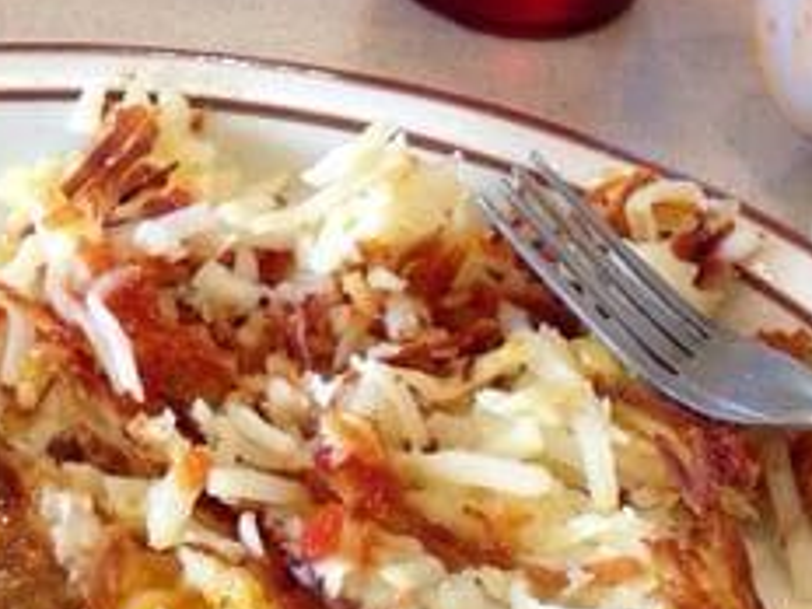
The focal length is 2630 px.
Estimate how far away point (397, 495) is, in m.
0.397
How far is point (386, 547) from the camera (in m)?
0.387
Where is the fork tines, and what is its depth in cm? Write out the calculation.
Position in the image: (596, 271)
Opposite edges: (502, 180), (687, 362)
Size in pixels = sqrt((687 - 502)**2 + (362 - 180)**2) = 260 px
Physical size ~ 4.2 cm
Depth = focal length * physical size / size in pixels = 2630 * 4.2 / 260 = 42.5 cm
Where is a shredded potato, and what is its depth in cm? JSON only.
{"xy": [435, 477], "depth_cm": 40.0}
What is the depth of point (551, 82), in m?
0.521
